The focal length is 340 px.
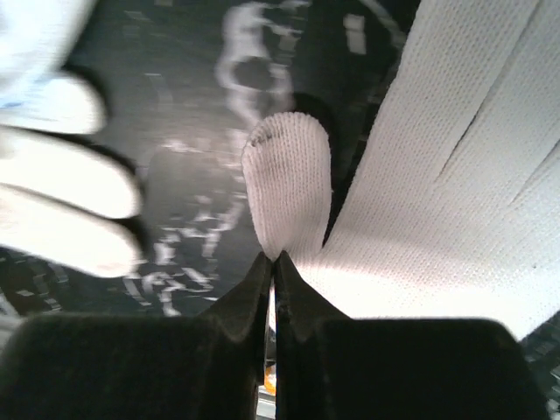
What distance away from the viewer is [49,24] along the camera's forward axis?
0.11 meters

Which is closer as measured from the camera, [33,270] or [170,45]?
[170,45]

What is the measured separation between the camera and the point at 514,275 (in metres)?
0.14

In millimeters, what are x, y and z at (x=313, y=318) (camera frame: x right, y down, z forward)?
(7, 24, 77)

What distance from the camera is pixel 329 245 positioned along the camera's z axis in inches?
5.84

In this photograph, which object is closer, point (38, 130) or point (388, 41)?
point (388, 41)

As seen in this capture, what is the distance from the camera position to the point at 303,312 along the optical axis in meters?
0.08

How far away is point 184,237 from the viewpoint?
0.539 ft

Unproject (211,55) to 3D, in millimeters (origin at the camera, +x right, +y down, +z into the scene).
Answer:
(-24, -54, 117)

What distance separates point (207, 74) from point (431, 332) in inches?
4.52

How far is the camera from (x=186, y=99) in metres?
0.13

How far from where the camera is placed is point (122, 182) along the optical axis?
145 mm

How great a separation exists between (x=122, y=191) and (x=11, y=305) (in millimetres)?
147

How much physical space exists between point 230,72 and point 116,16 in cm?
4.2

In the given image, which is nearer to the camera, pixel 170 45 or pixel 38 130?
pixel 170 45

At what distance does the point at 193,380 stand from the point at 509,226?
137 mm

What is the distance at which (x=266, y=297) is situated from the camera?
3.71 inches

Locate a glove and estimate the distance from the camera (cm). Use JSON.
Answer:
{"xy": [437, 175], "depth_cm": 12.4}
